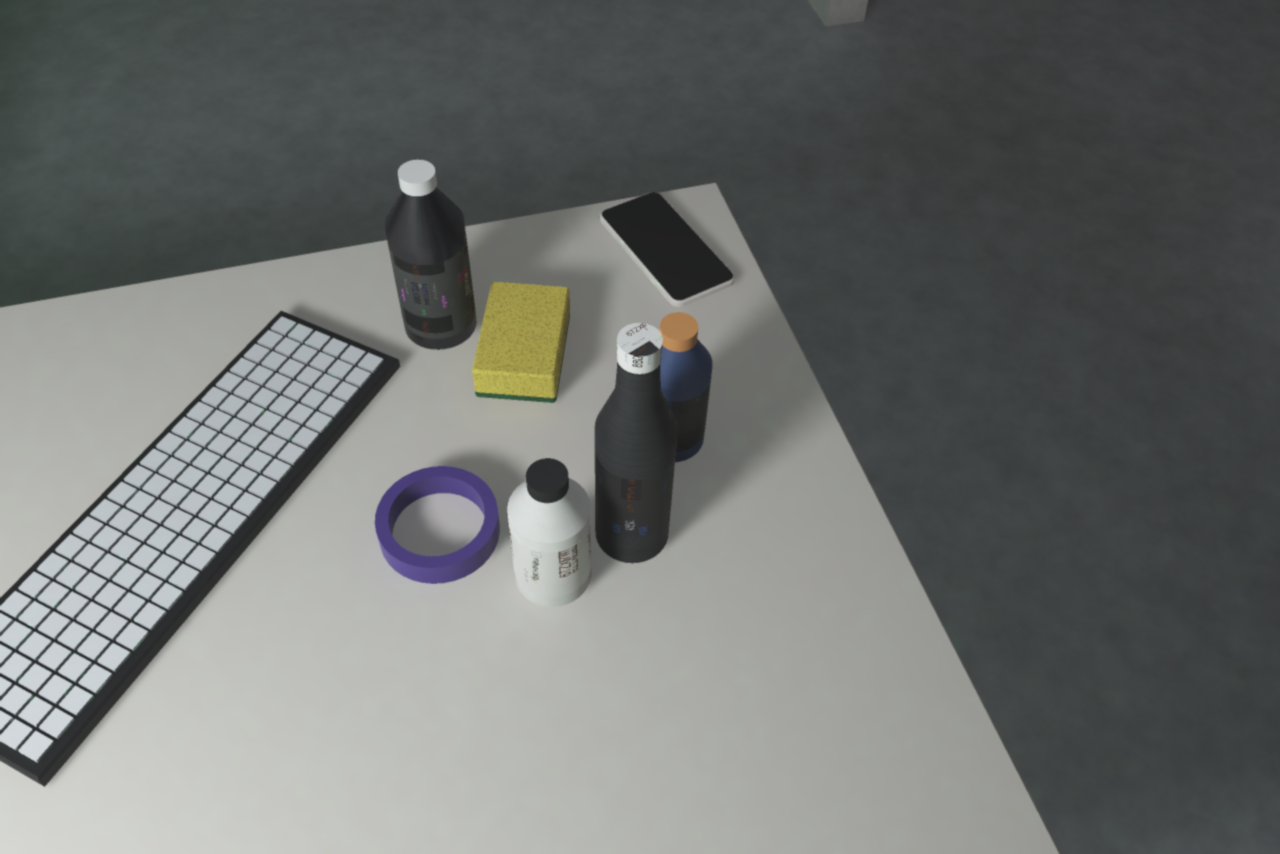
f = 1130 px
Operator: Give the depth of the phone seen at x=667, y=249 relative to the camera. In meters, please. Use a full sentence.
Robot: Measured from the camera, the phone seen at x=667, y=249 is 1.119 m away.
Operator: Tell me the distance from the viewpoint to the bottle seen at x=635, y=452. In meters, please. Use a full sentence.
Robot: By my estimate, the bottle seen at x=635, y=452 is 0.793 m from the camera.
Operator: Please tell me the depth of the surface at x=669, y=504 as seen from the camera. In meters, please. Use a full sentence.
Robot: The z-distance from the camera to the surface at x=669, y=504 is 0.872 m.
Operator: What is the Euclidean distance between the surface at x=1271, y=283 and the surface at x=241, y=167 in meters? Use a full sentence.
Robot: The real-world distance between the surface at x=1271, y=283 and the surface at x=241, y=167 is approximately 2.015 m.
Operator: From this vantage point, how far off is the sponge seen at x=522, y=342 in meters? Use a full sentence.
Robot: By my estimate, the sponge seen at x=522, y=342 is 1.000 m from the camera.
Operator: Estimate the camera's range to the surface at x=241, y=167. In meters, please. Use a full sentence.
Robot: Measured from the camera, the surface at x=241, y=167 is 2.271 m away.
